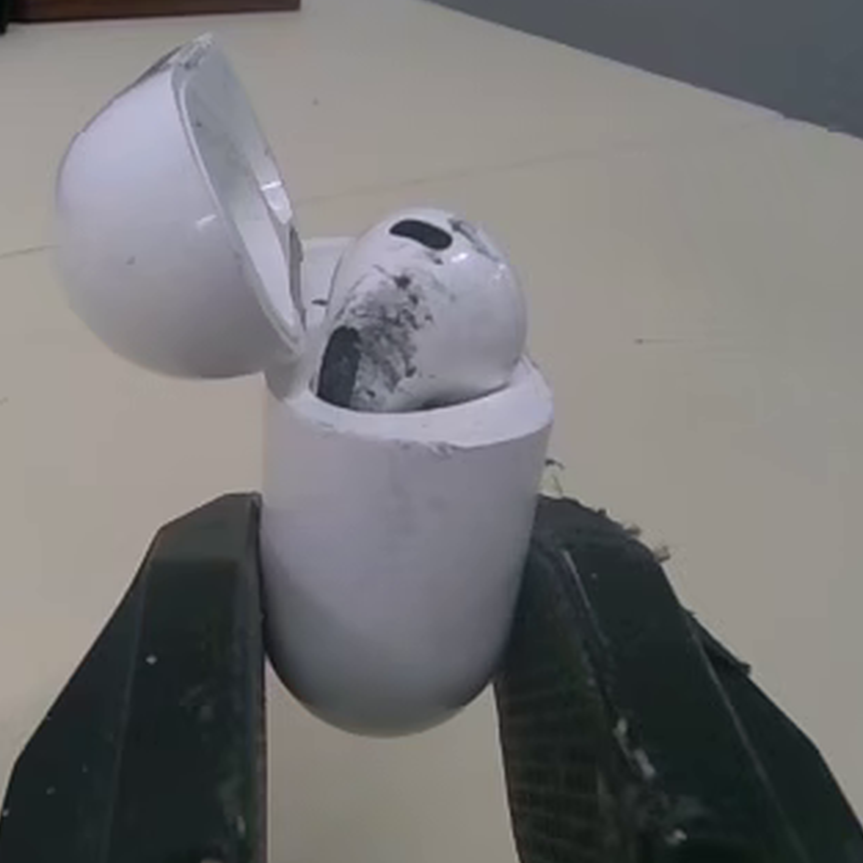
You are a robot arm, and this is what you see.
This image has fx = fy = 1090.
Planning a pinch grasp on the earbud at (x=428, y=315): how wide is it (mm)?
14 mm
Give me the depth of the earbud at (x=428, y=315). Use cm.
7.2 cm
